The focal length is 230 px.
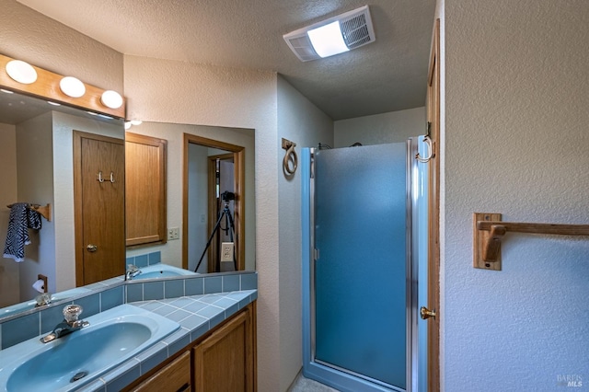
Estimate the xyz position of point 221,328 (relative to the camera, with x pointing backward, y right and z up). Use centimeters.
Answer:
(-125, -39, -72)

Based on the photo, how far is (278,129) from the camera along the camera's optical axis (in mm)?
1563

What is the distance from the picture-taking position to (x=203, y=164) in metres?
1.55

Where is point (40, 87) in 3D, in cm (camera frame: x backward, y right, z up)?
(-103, -113, 48)

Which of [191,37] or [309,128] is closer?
[191,37]

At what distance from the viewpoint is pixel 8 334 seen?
930 millimetres

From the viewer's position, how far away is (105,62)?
128cm

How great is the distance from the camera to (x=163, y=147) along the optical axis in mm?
1446

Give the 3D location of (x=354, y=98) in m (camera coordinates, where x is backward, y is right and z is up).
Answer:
(-1.99, 0.51, 0.84)

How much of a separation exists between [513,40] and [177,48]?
1.48m

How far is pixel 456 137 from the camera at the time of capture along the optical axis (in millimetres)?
708

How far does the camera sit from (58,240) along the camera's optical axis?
3.70 ft

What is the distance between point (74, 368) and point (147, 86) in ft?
4.75

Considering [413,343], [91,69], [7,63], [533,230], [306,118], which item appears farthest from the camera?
[306,118]

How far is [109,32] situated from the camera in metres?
1.17

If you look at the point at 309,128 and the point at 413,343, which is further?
the point at 309,128

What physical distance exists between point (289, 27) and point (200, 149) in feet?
2.88

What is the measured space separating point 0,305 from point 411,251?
2.11 metres

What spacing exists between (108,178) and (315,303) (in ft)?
5.54

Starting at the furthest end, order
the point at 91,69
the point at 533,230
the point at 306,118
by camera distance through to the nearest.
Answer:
the point at 306,118
the point at 91,69
the point at 533,230

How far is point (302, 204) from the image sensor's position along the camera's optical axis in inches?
75.7

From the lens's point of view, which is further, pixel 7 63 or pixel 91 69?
pixel 91 69

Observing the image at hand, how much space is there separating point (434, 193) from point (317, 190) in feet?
3.27
